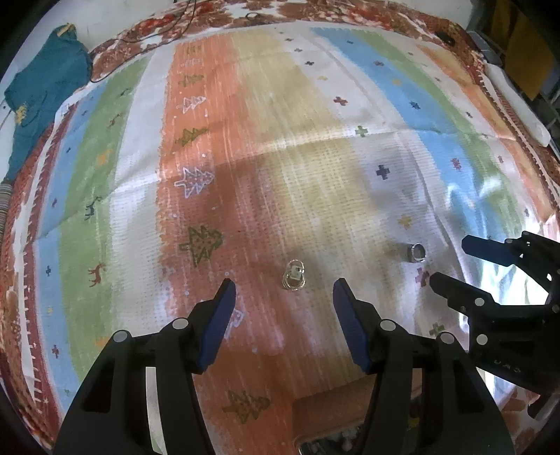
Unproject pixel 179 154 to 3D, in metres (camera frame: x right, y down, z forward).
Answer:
(-0.116, -0.086, 0.209)

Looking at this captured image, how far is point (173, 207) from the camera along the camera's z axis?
0.189 m

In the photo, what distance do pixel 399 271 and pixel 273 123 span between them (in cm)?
20.4

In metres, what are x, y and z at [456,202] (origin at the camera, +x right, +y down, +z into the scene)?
(0.212, -0.036, 0.200)

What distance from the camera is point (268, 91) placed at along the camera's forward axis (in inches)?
9.52

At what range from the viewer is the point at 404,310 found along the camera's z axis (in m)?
0.166

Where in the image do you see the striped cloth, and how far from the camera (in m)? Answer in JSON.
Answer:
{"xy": [244, 157], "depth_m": 0.208}

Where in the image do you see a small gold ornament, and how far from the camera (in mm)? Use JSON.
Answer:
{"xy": [295, 279], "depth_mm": 174}

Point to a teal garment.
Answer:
[38, 94]

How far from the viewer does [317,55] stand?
28.2 centimetres

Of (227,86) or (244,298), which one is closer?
(244,298)

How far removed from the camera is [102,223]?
0.588 feet

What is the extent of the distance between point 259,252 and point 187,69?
338 mm

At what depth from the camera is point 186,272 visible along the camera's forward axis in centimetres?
17.0

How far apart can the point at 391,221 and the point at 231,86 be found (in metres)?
0.269

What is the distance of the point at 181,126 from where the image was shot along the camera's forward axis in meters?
0.222

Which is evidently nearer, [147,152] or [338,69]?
[147,152]

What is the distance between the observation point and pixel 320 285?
0.174 metres

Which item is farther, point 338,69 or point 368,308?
point 338,69

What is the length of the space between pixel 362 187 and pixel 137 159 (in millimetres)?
259
